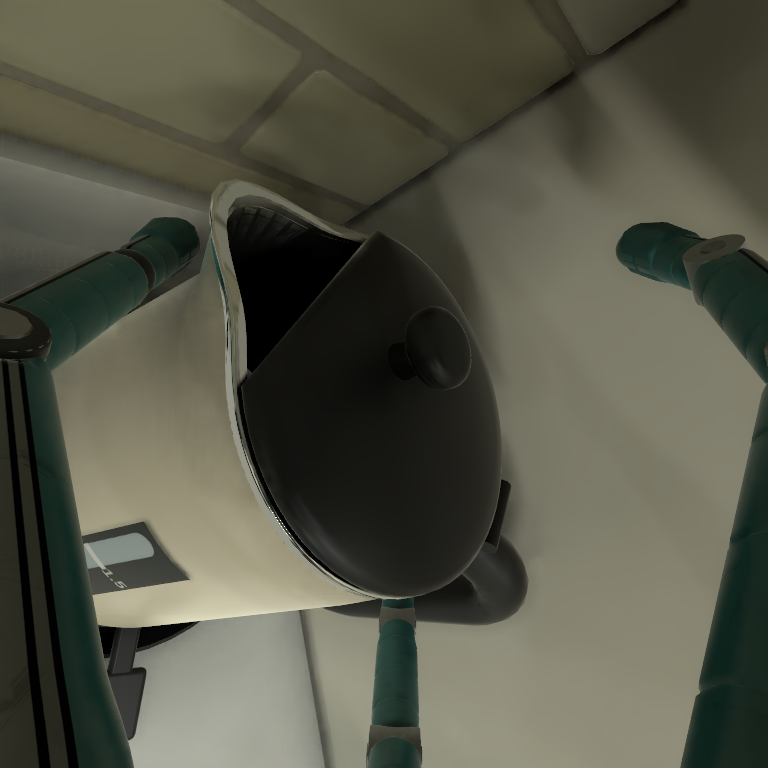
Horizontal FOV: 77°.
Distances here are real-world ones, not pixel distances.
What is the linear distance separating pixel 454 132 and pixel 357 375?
17.5 centimetres

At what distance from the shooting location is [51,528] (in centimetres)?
5.6

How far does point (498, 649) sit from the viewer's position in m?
0.256

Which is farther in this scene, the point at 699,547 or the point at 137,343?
the point at 699,547

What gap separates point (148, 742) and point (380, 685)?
20.1cm

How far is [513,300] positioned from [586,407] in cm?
6.5

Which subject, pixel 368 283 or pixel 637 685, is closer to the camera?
pixel 368 283

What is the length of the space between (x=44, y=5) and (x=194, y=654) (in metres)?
0.316

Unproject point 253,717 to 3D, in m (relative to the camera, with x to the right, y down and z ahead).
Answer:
(-0.084, 0.215, 0.309)

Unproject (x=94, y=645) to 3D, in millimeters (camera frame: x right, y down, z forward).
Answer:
(-31, 28, 51)

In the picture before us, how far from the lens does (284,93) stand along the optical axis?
0.653ft

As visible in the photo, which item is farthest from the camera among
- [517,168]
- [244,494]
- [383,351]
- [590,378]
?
[517,168]

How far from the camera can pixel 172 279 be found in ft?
1.048

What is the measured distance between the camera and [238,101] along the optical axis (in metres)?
0.197

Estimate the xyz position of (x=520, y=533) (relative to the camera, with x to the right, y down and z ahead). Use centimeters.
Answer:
(7.0, 7.7, 24.7)

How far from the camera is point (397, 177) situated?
0.899 feet

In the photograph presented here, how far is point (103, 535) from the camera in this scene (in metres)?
0.153

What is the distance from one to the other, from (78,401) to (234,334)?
8.4 centimetres

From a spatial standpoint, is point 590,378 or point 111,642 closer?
point 590,378

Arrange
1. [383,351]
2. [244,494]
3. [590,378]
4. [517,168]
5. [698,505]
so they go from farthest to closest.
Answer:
[517,168] → [590,378] → [698,505] → [383,351] → [244,494]

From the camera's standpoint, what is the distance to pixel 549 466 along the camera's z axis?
0.236 m

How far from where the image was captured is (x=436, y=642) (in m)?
0.282

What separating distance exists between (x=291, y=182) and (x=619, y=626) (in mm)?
273
